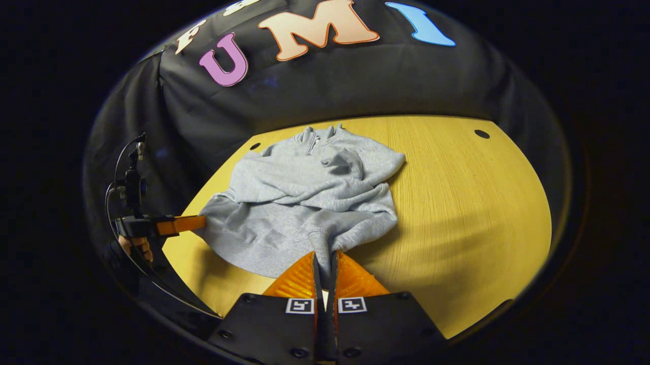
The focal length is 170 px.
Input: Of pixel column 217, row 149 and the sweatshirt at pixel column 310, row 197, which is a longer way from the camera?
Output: pixel column 217, row 149
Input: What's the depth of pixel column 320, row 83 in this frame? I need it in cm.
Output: 46.8
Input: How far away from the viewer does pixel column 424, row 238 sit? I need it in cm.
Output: 19.5
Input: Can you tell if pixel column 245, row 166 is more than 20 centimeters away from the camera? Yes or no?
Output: Yes
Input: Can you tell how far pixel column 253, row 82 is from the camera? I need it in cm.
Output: 47.8
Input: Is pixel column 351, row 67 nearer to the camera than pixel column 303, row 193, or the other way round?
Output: pixel column 303, row 193
